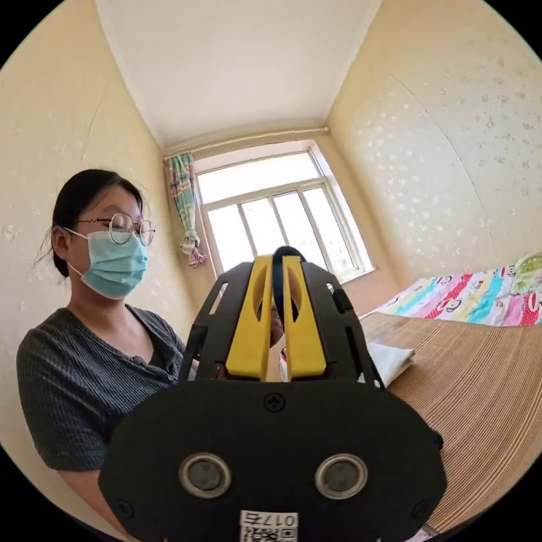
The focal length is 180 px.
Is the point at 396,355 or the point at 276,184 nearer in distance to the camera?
the point at 396,355

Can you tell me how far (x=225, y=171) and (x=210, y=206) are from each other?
1.867 ft

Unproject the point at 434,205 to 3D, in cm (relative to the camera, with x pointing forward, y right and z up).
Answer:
(117.5, 142.8, 54.8)

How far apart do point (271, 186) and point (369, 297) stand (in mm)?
1743

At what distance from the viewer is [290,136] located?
6.653ft

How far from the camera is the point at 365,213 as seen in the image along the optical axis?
200.1cm

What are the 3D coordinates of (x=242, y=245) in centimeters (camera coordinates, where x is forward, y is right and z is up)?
(200.7, -31.9, 28.0)

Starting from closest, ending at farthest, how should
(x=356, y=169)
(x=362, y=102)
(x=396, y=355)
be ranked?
1. (x=396, y=355)
2. (x=362, y=102)
3. (x=356, y=169)

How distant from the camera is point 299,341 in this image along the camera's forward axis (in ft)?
0.226

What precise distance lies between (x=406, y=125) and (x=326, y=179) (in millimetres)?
1228

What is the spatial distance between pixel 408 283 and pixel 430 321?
1.080 metres

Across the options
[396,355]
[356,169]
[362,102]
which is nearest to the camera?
[396,355]

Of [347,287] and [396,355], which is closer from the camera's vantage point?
[396,355]

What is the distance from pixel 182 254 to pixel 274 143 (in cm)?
174.7

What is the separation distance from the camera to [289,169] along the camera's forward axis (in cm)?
221.6

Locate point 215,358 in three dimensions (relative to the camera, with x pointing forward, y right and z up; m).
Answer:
(0.064, -0.021, -0.033)

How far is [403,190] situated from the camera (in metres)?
1.438

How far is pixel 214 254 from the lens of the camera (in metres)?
1.935

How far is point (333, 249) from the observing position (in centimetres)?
211.5

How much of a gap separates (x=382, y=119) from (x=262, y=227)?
1764 mm

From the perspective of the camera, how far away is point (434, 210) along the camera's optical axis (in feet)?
3.888

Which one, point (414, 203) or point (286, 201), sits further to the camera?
point (286, 201)

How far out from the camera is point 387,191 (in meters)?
1.635
